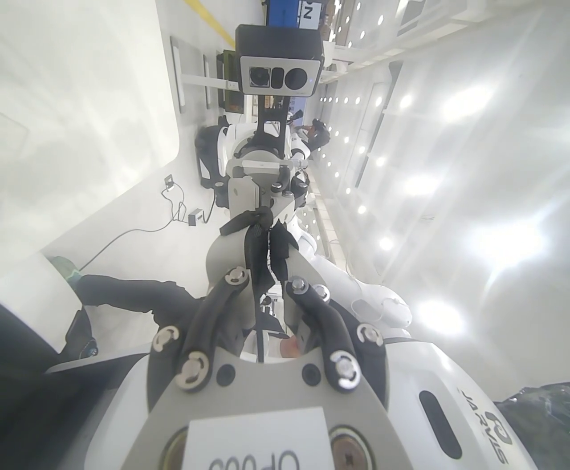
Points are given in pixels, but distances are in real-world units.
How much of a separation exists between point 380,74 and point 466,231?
4.61 m

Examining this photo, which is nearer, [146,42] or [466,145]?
[146,42]

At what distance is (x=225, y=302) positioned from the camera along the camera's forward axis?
0.274ft

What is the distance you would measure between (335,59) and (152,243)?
656.7 centimetres

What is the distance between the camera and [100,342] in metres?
1.14

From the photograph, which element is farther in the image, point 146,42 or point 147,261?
point 147,261

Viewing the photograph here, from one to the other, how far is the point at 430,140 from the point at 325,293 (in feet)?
18.12

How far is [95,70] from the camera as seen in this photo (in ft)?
0.86

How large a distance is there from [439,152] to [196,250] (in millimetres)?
4879

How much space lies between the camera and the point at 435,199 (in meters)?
4.03

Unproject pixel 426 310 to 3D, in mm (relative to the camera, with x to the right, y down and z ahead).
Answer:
(3158, 1592, 4118)

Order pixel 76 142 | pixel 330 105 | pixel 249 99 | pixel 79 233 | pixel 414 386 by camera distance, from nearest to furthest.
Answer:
pixel 76 142, pixel 414 386, pixel 79 233, pixel 249 99, pixel 330 105

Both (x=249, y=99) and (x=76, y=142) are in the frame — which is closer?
(x=76, y=142)

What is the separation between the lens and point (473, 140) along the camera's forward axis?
3.46 metres

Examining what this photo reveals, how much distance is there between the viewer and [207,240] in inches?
110.40

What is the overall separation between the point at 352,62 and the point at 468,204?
4.82 m

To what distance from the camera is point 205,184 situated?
2.36 m

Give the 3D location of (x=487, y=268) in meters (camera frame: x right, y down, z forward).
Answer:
(3.502, 0.566, 3.259)

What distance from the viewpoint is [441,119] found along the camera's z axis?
154.74 inches

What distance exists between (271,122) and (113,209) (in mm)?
1313

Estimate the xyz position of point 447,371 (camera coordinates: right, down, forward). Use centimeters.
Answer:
(28.7, 22.8, 32.9)

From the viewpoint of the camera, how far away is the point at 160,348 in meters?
0.07

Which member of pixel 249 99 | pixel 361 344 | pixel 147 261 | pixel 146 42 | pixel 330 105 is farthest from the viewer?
pixel 330 105
